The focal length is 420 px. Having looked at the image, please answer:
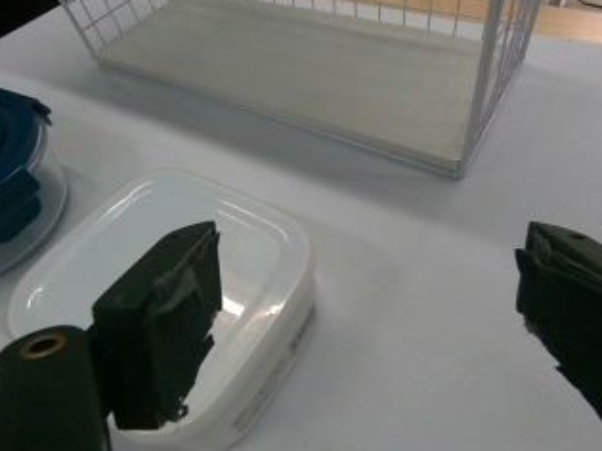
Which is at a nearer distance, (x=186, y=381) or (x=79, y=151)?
(x=186, y=381)

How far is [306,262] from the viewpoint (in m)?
0.186

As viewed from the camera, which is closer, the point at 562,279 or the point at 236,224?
the point at 562,279

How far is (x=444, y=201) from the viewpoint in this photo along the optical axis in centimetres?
27.5

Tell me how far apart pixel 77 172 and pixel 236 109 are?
140 millimetres

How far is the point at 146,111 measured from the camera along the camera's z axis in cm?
39.2

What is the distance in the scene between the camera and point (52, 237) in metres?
0.314

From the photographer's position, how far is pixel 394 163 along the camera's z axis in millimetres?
304

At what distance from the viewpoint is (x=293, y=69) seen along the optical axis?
37.1cm

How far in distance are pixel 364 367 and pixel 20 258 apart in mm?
245

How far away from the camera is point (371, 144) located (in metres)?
0.308

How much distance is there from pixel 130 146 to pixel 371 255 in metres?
0.233

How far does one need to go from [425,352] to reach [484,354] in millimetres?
31

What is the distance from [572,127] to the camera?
29.7cm

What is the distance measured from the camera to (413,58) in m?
0.355

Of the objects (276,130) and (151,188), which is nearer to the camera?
(151,188)

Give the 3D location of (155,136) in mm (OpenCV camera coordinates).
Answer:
(-124, -77, 368)

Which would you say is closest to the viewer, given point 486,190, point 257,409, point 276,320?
point 276,320

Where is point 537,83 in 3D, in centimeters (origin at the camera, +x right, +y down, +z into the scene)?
(19.9, -12.0, 33.2)

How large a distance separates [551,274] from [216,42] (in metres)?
0.413

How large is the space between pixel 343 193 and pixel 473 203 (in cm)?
8.9

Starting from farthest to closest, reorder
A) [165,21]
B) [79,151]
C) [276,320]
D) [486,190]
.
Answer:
[165,21]
[79,151]
[486,190]
[276,320]

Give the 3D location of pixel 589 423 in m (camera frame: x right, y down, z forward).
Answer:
(0.136, 0.093, 0.185)
